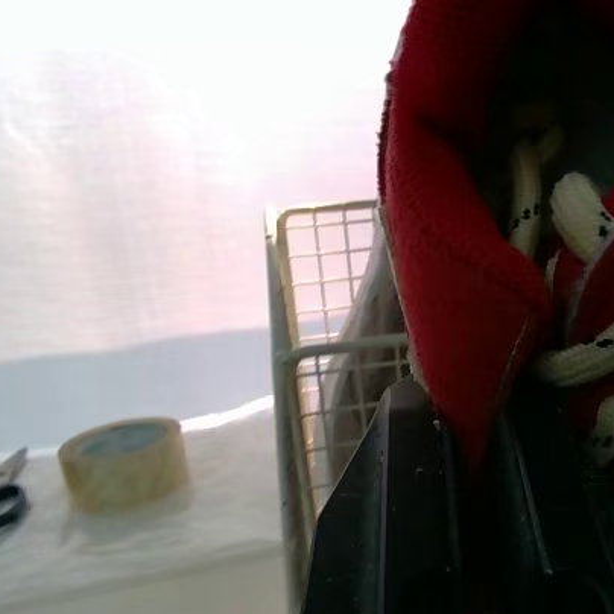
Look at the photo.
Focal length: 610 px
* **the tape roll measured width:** 0.103 m
